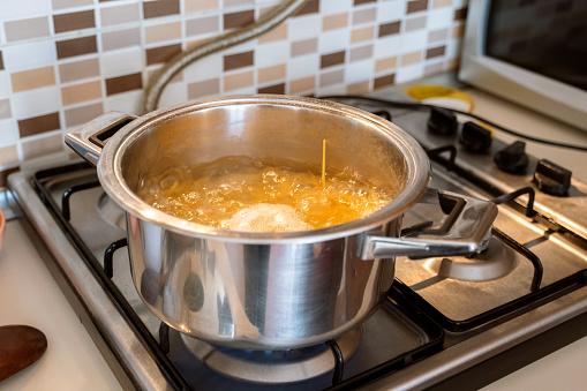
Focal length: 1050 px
camera-nearest of the pot rim and pixel (5, 298) = pot rim
Distance (the pot rim seen at (262, 238), pixel (200, 111)) (mm) = 205
distant one of pixel (209, 185), the pot handle seen at (442, 238) = pixel (209, 185)
pixel (27, 167) vs pixel (200, 111) farther = pixel (27, 167)
Distance (pixel (5, 298), the pot handle seen at (442, 238)) (mm) = 399
